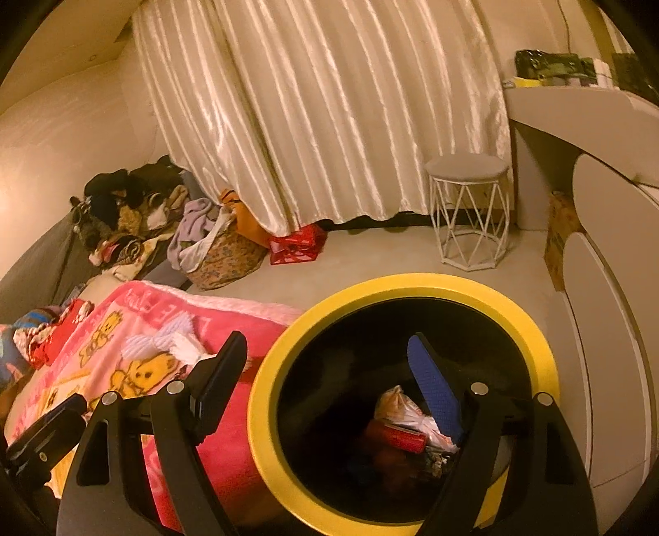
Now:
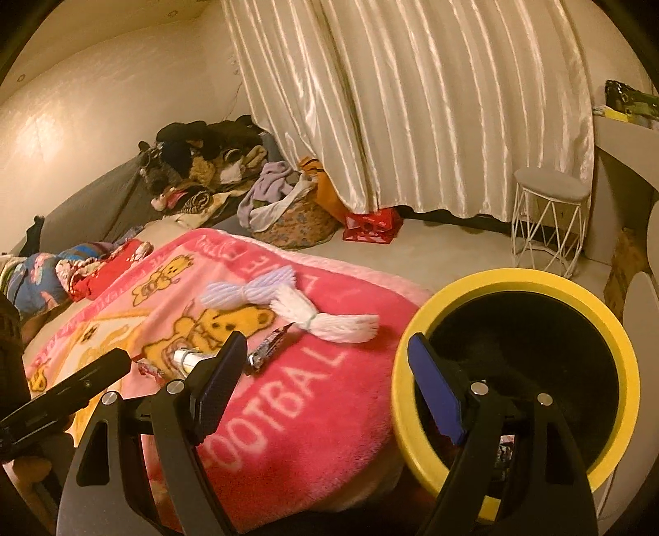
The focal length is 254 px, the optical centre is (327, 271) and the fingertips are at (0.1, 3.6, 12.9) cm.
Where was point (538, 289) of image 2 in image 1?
[412, 292]
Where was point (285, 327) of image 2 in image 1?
[180, 369]
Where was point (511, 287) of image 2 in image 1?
[381, 298]
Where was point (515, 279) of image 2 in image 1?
[384, 289]
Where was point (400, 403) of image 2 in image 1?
[255, 438]
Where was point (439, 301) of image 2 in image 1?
[298, 327]
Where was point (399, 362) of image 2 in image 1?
[254, 397]
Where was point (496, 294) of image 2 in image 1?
[365, 307]
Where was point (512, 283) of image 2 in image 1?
[381, 294]
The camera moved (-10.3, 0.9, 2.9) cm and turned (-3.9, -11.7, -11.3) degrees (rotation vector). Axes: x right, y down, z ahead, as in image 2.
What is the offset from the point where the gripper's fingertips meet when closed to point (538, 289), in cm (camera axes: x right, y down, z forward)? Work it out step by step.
In image 1: (412, 292)
Lens distortion: too large to triangulate
Estimated depth: about 21.9 cm
Right of the camera: about 24.7 cm
Down from the camera: about 2.1 cm
From the fingertips = (right, down, depth) - fingertips = (24.7, 2.1, 21.9) - (0.1, 3.6, 12.9) = (24.6, -1.5, 9.0) cm
Between the fingers? no
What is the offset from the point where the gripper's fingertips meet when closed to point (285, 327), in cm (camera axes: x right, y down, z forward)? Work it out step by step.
In image 1: (180, 369)
Lens distortion: too large to triangulate
Estimated depth: about 28.3 cm
Right of the camera: about -4.9 cm
Down from the camera: about 6.4 cm
From the fingertips = (right, down, depth) - fingertips = (-4.9, 6.4, 28.3) - (0.1, 3.6, 12.9) = (-5.0, 2.8, 15.4) cm
Between the fingers? no
